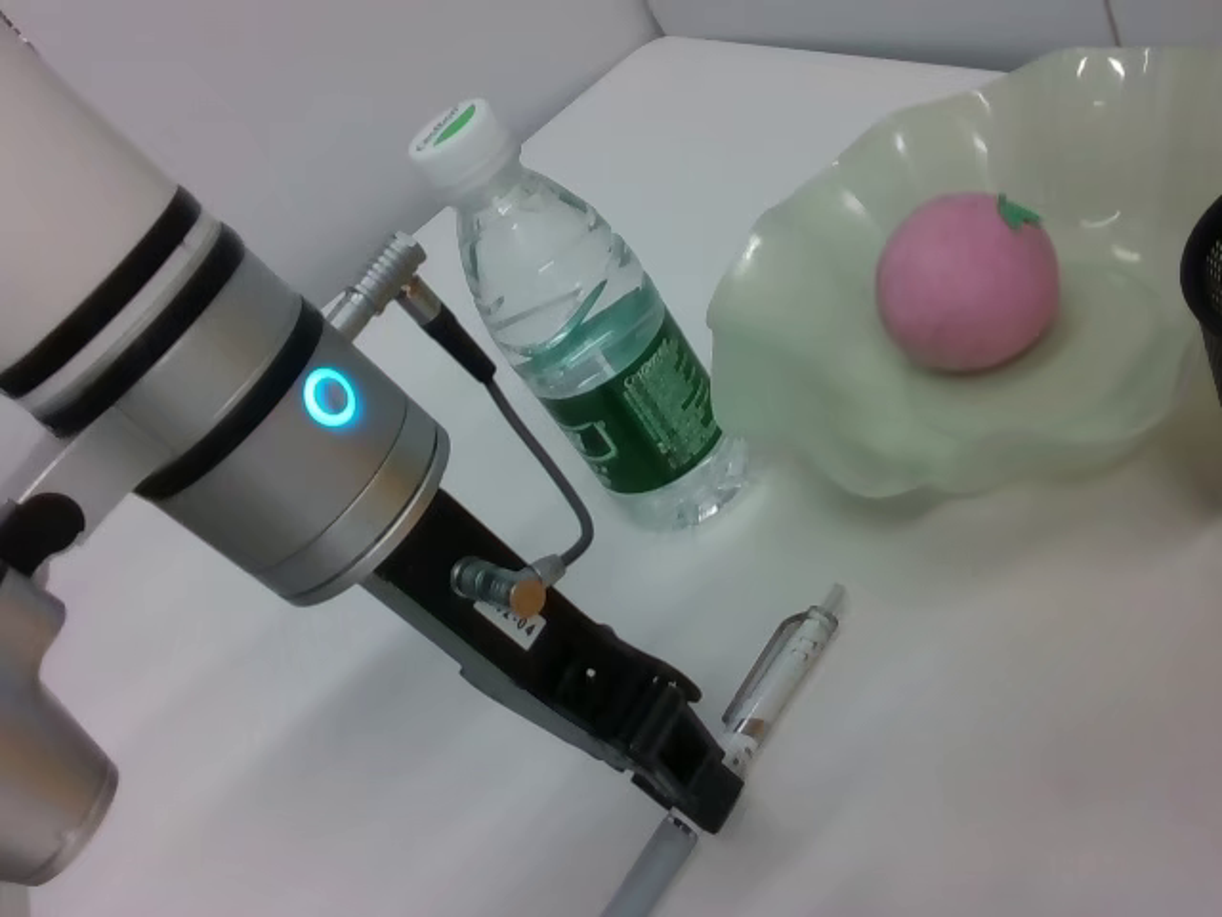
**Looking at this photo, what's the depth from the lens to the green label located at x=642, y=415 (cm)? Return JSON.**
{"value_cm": 42}

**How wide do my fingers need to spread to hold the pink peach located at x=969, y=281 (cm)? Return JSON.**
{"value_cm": 6}

